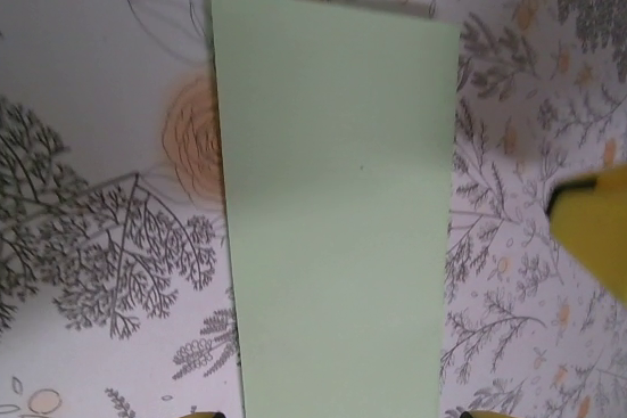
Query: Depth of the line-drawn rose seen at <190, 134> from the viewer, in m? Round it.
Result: Roughly 0.13 m from the viewpoint.
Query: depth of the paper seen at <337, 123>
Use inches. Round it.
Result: Maybe 7 in.
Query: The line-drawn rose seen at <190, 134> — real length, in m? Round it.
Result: 0.03 m end to end.
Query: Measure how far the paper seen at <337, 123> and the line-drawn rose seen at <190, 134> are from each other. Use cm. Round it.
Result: Estimated: 6 cm.
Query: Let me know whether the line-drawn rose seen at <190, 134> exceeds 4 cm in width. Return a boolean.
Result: False
